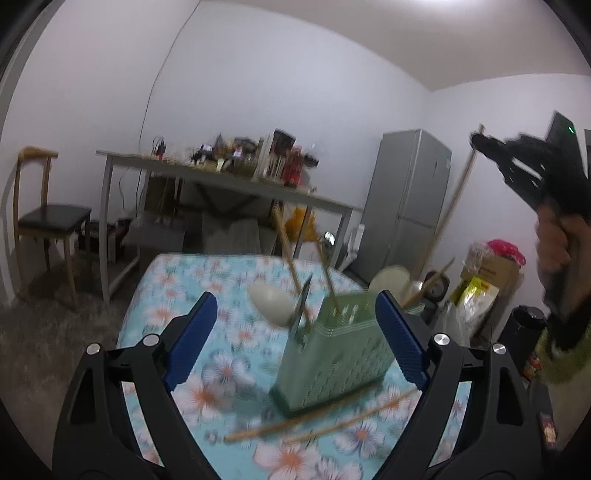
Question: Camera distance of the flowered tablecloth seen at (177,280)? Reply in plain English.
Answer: 41.8 centimetres or so.

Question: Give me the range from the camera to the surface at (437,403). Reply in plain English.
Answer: 4.2 centimetres.

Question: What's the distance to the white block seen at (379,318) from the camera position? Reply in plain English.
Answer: I'd need a view that shows the white block, and this one doesn't.

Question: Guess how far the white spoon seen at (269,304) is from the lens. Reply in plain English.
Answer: It's about 20.5 centimetres away.

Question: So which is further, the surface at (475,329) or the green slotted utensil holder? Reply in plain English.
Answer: The farther one is the surface at (475,329).

